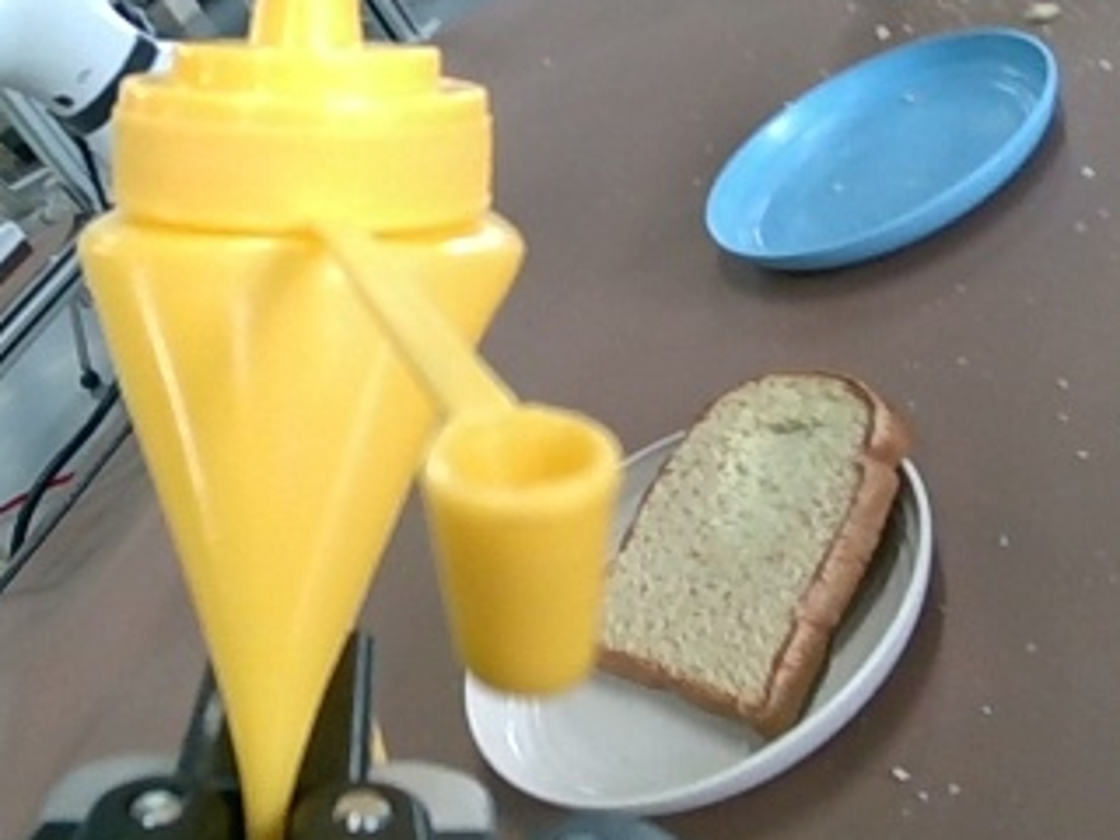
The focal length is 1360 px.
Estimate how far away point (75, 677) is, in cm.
81.6
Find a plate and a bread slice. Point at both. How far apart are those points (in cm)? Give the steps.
Plate: pixel (915, 134), depth: about 75.4 cm
Bread slice: pixel (750, 544), depth: about 51.3 cm
Difference across the image: about 23.1 cm
Depth difference = 75.4 - 51.3 = 24.1 cm
Total distance = sqrt(difference across the image^2 + depth difference^2) = sqrt(23.1^2 + 24.1^2) = 33.4 cm
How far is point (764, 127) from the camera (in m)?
0.824
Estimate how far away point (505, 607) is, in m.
0.110
